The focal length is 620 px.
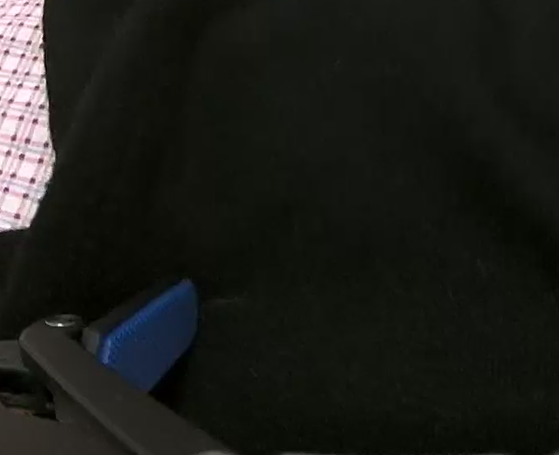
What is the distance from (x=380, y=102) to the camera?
0.168 m

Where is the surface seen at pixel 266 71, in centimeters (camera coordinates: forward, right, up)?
(17.6, -0.4, 4.5)

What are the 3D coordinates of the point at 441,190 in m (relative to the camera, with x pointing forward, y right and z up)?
(0.157, 0.042, 0.010)

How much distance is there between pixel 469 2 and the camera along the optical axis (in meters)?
0.186

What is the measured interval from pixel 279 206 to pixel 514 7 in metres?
0.107

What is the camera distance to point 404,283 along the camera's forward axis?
14.6 centimetres

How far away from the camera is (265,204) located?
0.521 feet

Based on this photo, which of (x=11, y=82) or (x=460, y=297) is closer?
(x=460, y=297)

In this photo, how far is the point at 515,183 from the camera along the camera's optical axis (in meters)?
0.153

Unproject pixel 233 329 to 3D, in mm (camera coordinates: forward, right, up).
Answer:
(145, -11, -24)

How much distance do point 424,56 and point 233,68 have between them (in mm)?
57

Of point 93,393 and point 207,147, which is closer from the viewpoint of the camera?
point 93,393

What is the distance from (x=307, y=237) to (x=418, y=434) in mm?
56

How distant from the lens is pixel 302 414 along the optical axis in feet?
0.440

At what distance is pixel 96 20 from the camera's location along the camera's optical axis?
18.6cm

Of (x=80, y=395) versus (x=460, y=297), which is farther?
(x=460, y=297)

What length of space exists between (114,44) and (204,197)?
0.055 meters

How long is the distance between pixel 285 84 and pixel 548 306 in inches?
3.74

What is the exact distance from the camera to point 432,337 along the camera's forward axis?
0.138m

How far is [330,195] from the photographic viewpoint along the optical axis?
0.158 meters

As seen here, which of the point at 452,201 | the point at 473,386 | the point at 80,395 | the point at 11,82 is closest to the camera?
the point at 80,395

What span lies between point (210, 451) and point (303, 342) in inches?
2.86

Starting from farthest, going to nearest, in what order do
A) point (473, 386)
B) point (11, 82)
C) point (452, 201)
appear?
point (11, 82), point (452, 201), point (473, 386)
